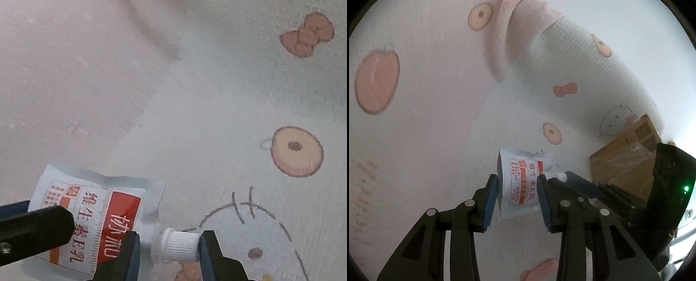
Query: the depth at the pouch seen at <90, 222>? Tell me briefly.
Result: The camera is 0.129 meters from the pouch seen at <90, 222>.
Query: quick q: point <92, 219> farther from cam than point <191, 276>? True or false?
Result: false
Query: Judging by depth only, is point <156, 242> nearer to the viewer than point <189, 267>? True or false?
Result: true
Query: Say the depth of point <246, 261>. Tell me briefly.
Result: Looks like 0.189 meters.
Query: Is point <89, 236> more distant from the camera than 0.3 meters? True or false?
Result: false
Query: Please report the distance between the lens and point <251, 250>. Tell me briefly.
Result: Estimated at 0.195 meters.
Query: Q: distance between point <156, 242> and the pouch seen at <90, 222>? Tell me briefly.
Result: About 0.038 meters, straight-line.
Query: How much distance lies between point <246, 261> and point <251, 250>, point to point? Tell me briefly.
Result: Straight line: 0.011 meters.
